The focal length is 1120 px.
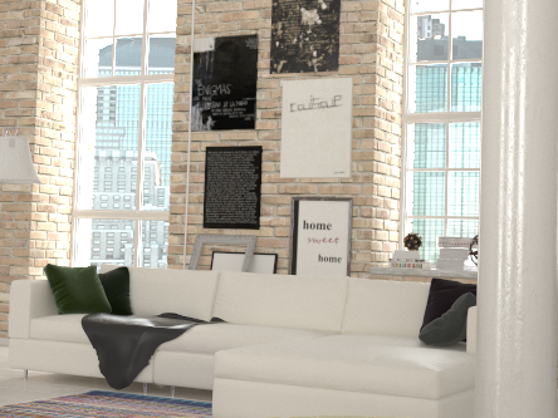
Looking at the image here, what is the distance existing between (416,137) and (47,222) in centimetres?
345

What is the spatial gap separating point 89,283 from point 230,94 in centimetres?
229

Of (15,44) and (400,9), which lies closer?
(400,9)

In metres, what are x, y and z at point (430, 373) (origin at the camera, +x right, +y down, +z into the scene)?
(0.67, 0.74, 5.19)

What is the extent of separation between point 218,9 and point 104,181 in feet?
7.10

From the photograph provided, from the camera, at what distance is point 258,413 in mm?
5518

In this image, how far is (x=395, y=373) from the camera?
5252 millimetres

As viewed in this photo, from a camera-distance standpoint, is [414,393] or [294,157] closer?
[414,393]

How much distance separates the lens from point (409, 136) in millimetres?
9344

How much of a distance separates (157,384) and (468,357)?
2505 millimetres

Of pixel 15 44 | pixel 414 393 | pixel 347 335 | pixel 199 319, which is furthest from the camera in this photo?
pixel 15 44

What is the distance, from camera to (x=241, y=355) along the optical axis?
18.3 ft

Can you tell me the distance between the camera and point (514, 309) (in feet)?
11.4

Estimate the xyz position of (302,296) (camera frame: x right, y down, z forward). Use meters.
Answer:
(0.14, 0.58, 7.45)

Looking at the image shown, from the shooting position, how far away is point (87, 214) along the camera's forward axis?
1052 cm

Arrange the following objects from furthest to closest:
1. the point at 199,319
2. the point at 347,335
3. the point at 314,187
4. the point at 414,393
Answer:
the point at 314,187 → the point at 199,319 → the point at 347,335 → the point at 414,393

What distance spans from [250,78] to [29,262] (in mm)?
2688

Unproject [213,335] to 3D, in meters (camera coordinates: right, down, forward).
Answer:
(-0.41, 0.77, 6.85)

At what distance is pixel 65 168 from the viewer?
10495 millimetres

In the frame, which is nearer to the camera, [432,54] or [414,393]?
[414,393]

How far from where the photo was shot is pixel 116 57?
34.6ft

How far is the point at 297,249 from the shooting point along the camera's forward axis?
8.92m

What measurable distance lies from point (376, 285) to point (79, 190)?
13.9 feet
